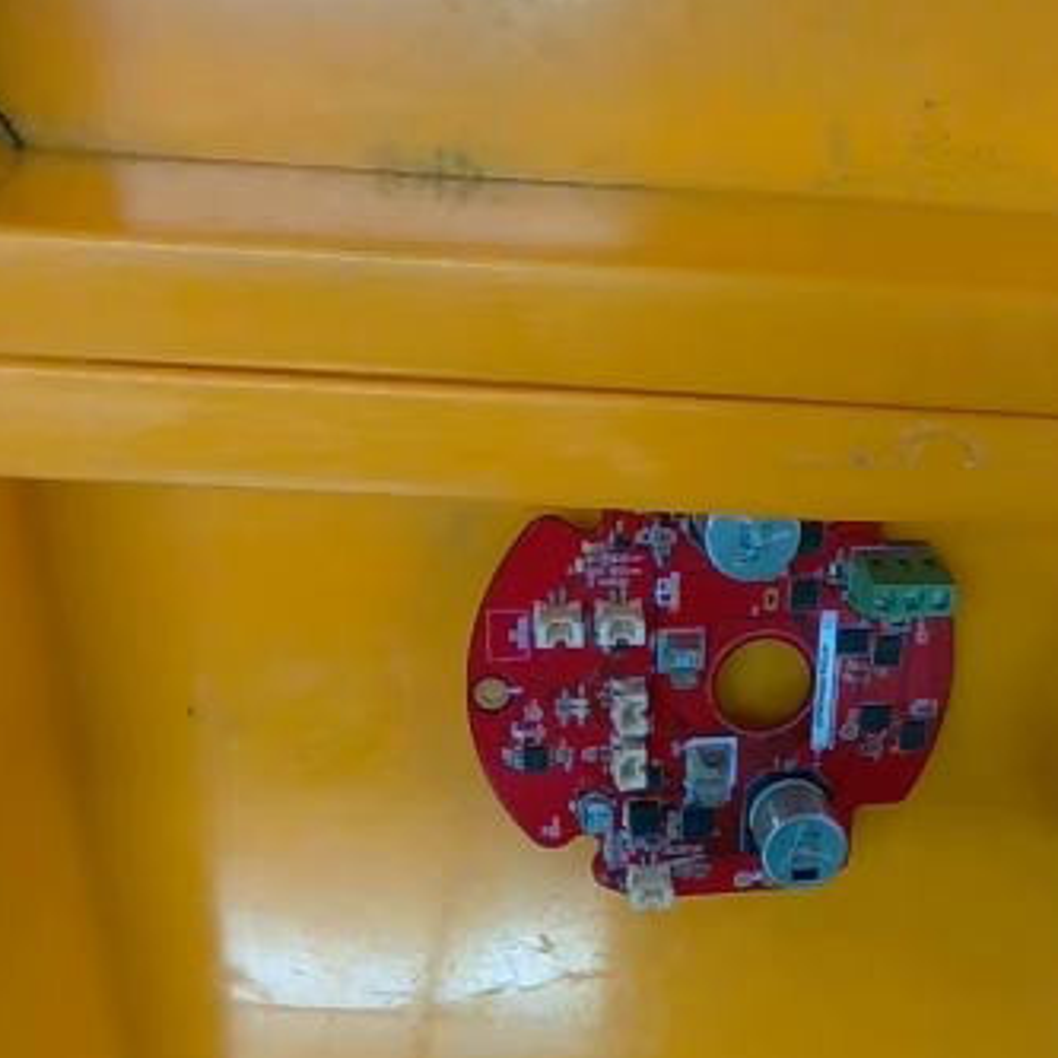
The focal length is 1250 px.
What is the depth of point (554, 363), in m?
0.155
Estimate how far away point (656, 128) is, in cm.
20.4
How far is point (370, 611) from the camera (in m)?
0.237
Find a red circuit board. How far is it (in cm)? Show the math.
Location: (548, 741)
Endpoints: (470, 696), (943, 717)
Size in pixels = √((943 − 470)² + (717 − 696)²) = 473 px
True size ≈ 9.0 cm
Depth = focal length × true size / size in pixels = 1250 × 9.0 / 473 = 23.8 cm
